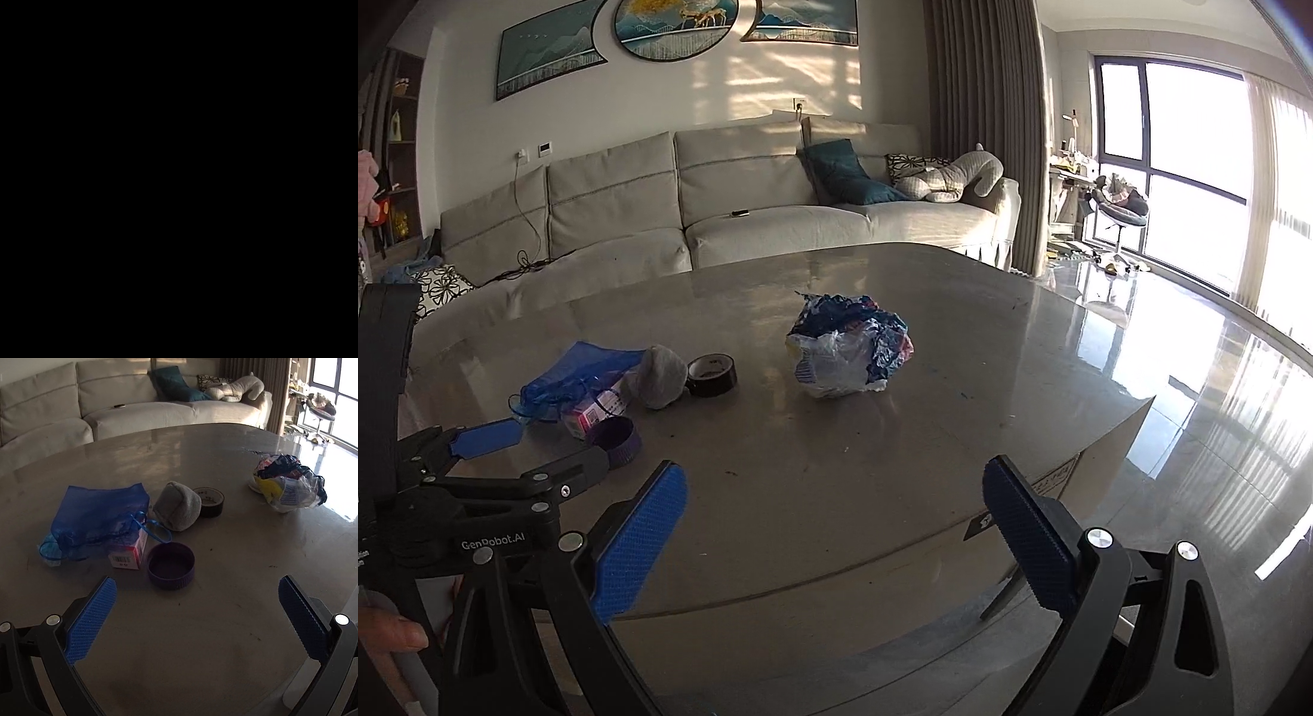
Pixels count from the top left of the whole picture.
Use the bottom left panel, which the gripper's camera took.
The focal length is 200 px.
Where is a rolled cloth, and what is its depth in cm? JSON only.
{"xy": [177, 506], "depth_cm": 22.0}
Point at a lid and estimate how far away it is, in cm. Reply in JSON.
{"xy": [171, 565], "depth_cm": 19.3}
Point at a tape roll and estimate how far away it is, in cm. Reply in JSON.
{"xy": [211, 501], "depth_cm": 27.4}
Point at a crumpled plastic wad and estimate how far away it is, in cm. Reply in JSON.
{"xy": [291, 486], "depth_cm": 23.1}
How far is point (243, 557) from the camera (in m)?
0.21
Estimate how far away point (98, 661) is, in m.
0.12
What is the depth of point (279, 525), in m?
0.26
